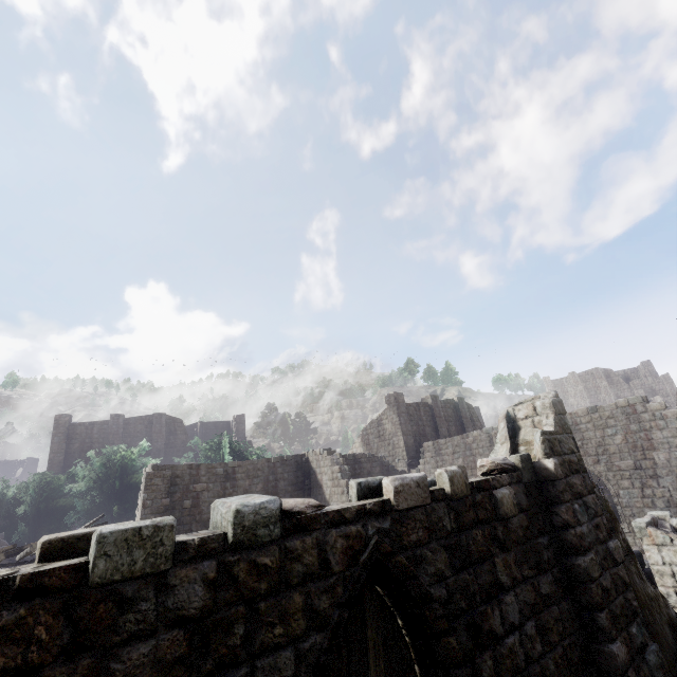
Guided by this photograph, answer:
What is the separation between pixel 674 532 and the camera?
863 cm

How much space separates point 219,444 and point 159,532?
1379 inches

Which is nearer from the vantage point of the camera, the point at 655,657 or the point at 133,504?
the point at 655,657

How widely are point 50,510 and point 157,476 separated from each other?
15483mm

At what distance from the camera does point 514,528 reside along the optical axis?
5129 millimetres

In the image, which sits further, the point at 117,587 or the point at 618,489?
the point at 618,489

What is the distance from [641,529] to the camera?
8.81m

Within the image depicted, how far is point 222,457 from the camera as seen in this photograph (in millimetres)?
33562

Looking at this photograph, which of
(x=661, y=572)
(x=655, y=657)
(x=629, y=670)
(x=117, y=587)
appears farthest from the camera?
(x=661, y=572)

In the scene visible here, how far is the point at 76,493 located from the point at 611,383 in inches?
3433

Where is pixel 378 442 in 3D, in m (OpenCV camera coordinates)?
(3.86, 10.14, 32.94)

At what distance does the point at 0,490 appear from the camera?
25.8 m

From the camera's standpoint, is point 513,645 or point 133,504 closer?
point 513,645

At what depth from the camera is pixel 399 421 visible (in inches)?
1204

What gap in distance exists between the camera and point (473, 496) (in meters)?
4.86

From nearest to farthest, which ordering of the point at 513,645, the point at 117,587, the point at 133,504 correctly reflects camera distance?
1. the point at 117,587
2. the point at 513,645
3. the point at 133,504

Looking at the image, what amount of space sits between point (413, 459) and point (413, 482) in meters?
27.6

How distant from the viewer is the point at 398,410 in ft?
102

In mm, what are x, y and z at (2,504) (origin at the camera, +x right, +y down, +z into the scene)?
(-25068, 12356, 25266)

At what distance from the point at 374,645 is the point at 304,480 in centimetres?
2148

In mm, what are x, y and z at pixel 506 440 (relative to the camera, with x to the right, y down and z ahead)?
(3587, 2184, 7242)

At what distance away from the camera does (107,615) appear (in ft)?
7.92

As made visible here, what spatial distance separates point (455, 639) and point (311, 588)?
2041 millimetres
